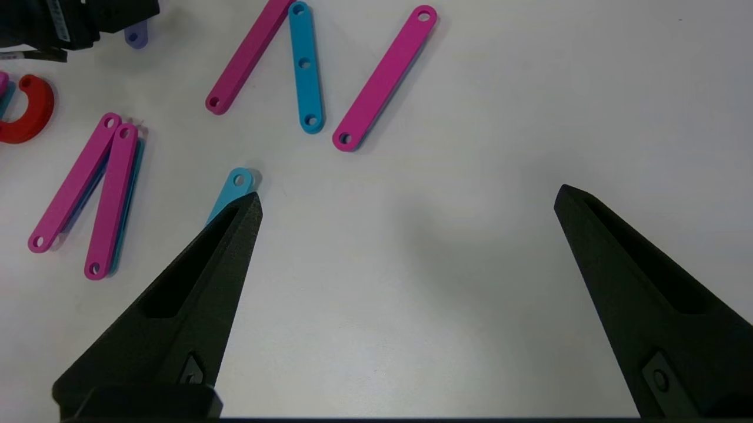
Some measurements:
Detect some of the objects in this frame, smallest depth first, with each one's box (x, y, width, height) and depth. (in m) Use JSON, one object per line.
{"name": "magenta plastic strip", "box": [332, 5, 106, 147], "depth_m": 0.285}
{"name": "blue plastic strip", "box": [206, 167, 48, 57], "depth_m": 0.294}
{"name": "blue plastic strip", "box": [288, 1, 37, 133], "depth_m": 0.295}
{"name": "magenta plastic strip", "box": [84, 123, 54, 157], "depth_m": 0.302}
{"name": "magenta plastic strip", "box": [28, 113, 94, 140], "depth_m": 0.311}
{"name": "magenta plastic strip", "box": [205, 0, 89, 115], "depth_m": 0.314}
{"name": "blue plastic strip", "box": [124, 21, 24, 28], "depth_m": 0.340}
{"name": "red curved plastic piece", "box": [0, 75, 54, 69], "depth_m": 0.344}

